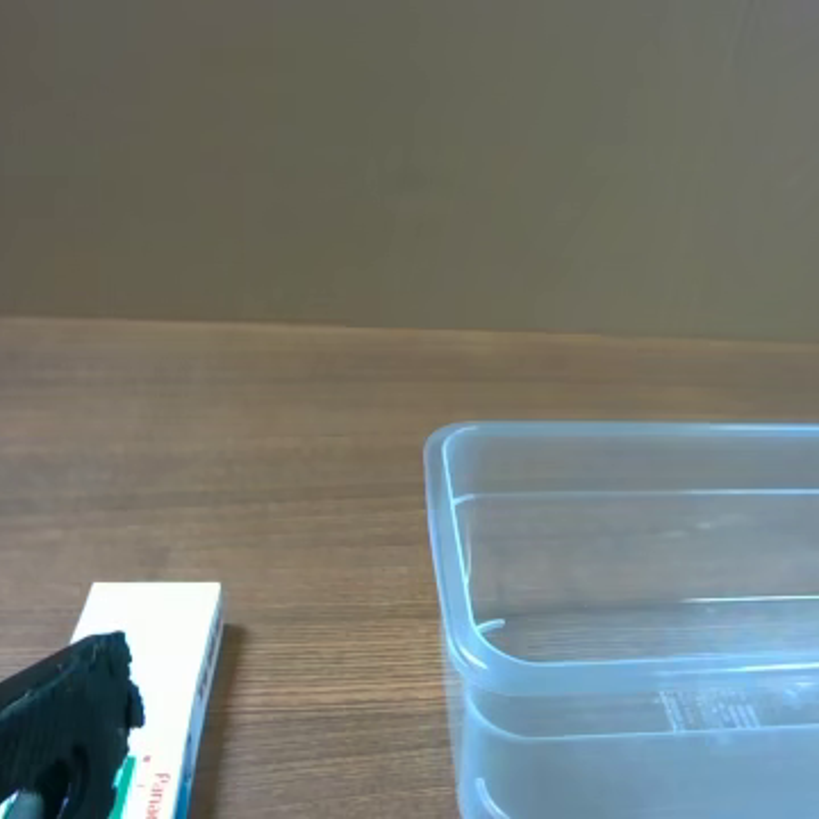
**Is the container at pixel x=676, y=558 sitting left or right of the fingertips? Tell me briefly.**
Right.

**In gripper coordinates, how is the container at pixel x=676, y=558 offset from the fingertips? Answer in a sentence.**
Move the gripper 85 millimetres to the right, 142 millimetres down and 209 millimetres forward.

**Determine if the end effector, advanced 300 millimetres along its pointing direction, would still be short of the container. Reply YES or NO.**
NO

